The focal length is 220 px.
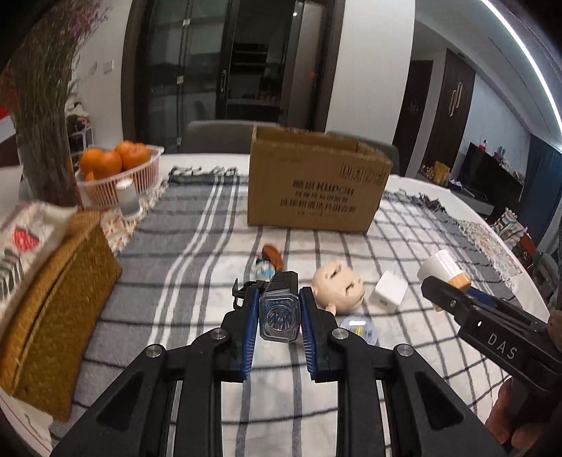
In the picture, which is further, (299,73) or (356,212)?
(299,73)

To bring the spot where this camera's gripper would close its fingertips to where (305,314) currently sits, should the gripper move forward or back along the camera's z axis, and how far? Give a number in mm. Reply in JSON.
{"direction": "back", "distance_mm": 37}

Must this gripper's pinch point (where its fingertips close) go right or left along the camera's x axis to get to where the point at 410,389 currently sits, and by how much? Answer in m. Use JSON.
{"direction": "right", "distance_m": 0.040}

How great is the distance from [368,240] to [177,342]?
35.4cm

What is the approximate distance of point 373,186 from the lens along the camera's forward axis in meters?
0.331

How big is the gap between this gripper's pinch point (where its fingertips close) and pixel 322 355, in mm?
65

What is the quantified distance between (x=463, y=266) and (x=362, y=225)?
28.0 cm

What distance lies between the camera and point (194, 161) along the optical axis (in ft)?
2.018

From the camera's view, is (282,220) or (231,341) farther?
(282,220)

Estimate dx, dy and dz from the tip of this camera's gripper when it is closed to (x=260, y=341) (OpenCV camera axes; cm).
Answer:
(-1.9, 7.6, 8.6)

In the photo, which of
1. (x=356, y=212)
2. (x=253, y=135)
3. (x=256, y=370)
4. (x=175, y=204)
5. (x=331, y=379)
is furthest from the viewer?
(x=175, y=204)

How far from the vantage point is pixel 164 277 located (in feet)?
0.865

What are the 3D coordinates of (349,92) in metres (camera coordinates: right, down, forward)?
(0.499, -1.030, 1.211)

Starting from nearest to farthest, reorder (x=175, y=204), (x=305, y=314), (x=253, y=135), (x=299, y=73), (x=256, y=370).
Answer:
(x=305, y=314) → (x=256, y=370) → (x=253, y=135) → (x=175, y=204) → (x=299, y=73)

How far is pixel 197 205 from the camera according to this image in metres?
0.410

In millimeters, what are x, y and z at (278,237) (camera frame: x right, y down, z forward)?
(0, -3, 361)

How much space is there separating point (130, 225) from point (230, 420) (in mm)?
363

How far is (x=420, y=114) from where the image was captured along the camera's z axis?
219.7 centimetres

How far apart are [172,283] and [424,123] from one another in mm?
3304

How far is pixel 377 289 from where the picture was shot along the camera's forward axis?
26.4cm

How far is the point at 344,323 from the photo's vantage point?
0.224m

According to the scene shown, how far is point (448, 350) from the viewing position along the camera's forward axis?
0.206 m

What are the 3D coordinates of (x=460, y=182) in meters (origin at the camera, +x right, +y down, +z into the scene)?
(2.776, -0.862, 2.337)

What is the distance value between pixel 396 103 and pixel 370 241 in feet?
5.040

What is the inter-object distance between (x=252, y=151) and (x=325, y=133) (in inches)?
52.56

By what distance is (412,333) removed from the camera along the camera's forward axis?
0.764 ft

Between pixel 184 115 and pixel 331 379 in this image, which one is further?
pixel 184 115
